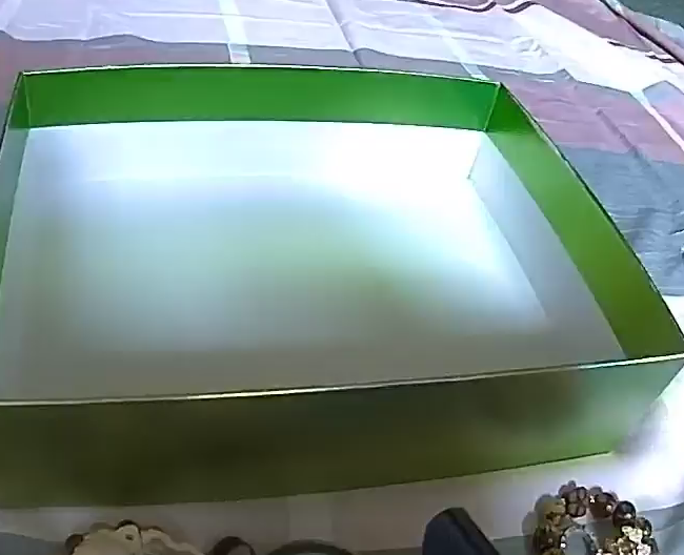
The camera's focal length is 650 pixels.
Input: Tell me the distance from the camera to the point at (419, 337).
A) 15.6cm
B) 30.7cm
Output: B) 30.7cm
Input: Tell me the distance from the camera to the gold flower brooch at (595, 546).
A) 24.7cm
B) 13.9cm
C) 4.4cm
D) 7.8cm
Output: A) 24.7cm
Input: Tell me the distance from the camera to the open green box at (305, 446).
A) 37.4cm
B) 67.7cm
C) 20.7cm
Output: C) 20.7cm
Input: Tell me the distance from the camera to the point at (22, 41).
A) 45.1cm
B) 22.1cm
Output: A) 45.1cm
